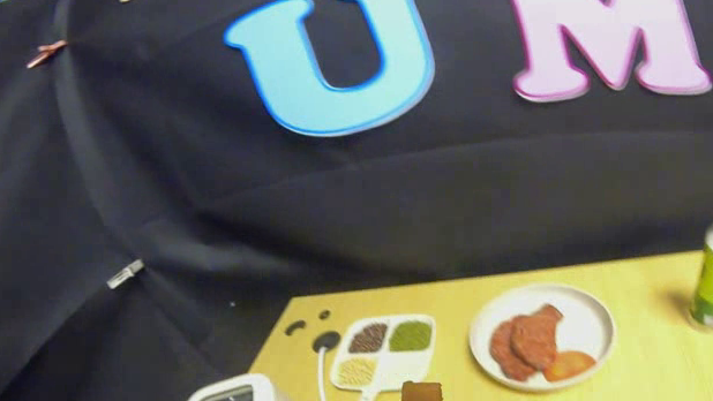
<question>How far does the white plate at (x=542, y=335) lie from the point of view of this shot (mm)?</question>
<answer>Approx. 413 millimeters.</answer>
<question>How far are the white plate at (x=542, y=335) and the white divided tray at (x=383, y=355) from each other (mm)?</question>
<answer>Approx. 233 millimeters.</answer>
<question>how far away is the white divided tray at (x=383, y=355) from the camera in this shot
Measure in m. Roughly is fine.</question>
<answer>Approx. 0.51 meters.</answer>
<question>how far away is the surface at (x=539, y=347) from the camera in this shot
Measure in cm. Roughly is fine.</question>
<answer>Approx. 40 centimeters.</answer>
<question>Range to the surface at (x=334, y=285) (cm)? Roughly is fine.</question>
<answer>Approx. 79 centimeters.</answer>
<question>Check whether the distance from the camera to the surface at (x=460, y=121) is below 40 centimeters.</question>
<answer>No.</answer>
